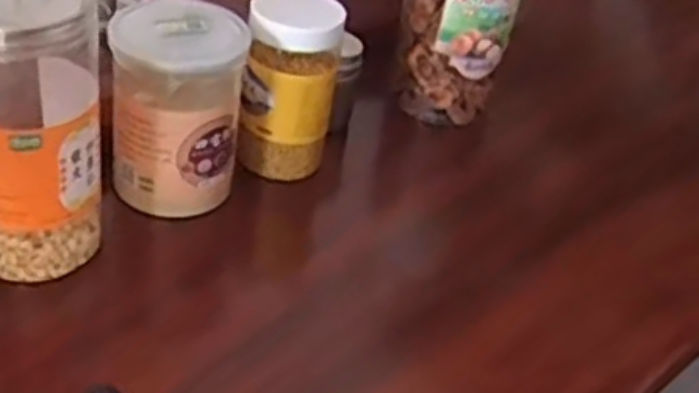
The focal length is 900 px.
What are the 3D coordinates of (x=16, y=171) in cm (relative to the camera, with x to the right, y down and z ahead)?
(-17.4, -1.3, 45.3)

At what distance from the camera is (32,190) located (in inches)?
18.29

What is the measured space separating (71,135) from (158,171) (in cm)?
9.0

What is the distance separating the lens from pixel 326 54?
584mm

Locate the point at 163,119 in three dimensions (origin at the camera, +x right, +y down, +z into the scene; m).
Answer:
(-0.111, -0.046, 0.526)

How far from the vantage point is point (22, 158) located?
0.450 meters

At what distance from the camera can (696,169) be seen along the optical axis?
3.943ft

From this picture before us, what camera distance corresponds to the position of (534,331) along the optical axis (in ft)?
2.055

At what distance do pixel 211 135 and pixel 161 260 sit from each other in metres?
0.109

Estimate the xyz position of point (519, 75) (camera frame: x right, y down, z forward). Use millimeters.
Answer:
(322, -234, 1787)

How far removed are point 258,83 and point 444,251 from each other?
21.8 cm

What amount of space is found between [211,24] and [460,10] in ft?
0.635

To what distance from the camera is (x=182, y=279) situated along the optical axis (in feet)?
2.038

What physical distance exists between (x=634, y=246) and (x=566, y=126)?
3.796 ft

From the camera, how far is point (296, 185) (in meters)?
0.644

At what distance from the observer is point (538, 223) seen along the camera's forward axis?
1756 mm

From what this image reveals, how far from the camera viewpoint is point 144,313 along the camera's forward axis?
25.14 inches

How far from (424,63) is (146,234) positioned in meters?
0.243
